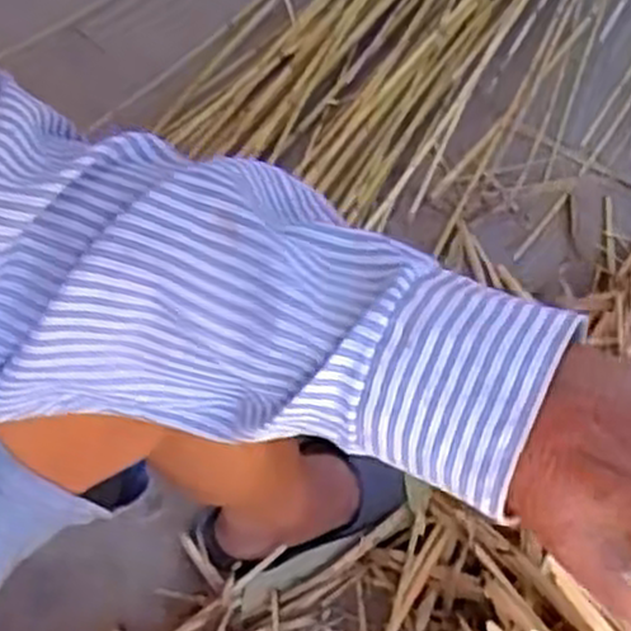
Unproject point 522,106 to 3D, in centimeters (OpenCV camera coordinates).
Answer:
(23.9, -24.2, 105.2)

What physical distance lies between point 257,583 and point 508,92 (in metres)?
0.600

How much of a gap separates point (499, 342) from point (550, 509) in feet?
0.186

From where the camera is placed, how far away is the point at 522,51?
3.431 feet

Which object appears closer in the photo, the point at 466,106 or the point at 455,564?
the point at 455,564

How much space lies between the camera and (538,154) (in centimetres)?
105.3

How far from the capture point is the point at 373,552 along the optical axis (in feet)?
2.648

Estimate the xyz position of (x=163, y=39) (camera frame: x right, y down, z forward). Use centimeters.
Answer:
(-19.2, -35.5, 123.5)

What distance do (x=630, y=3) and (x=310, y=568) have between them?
79.2 centimetres

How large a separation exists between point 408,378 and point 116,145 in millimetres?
149

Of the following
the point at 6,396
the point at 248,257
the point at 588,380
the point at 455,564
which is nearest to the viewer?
the point at 588,380

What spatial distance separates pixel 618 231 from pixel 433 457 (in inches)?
30.69

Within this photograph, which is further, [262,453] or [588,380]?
[262,453]

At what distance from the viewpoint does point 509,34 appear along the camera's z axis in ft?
3.560

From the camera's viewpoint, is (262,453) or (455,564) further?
(455,564)

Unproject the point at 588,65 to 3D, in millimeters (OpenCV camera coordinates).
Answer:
(334, -307, 1108)

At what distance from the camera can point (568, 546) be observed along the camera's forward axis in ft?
0.924

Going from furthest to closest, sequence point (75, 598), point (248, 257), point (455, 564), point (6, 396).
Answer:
1. point (75, 598)
2. point (455, 564)
3. point (6, 396)
4. point (248, 257)

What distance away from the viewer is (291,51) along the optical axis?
1081 mm

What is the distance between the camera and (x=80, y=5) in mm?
1267

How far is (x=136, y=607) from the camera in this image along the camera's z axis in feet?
2.764

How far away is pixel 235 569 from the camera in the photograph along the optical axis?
81.1 centimetres

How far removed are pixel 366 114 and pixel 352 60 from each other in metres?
0.081
